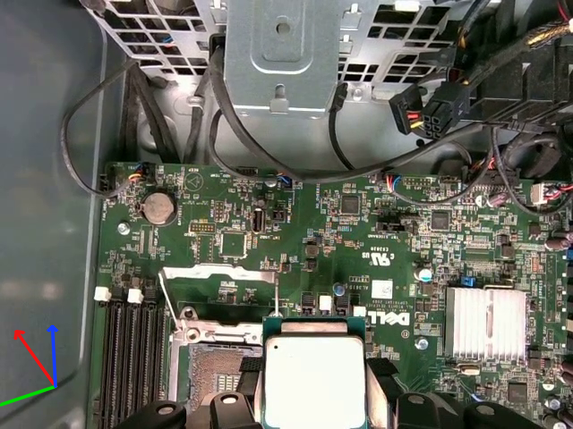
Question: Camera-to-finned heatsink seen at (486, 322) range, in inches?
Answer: roughly 8.4 inches

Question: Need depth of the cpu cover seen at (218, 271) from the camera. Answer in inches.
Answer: roughly 9.0 inches

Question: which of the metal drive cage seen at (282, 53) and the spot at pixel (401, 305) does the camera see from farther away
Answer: the spot at pixel (401, 305)

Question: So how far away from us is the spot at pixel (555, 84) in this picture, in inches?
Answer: roughly 6.1 inches

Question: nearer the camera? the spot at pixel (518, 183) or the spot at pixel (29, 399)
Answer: the spot at pixel (29, 399)

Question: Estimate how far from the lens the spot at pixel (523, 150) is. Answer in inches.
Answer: roughly 9.0 inches

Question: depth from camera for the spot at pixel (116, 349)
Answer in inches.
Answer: roughly 8.8 inches

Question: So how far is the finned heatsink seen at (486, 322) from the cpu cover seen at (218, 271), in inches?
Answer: roughly 6.6 inches

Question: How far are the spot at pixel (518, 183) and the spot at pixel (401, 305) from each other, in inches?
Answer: roughly 4.3 inches

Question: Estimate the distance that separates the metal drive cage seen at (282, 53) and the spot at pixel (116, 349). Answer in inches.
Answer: roughly 7.9 inches

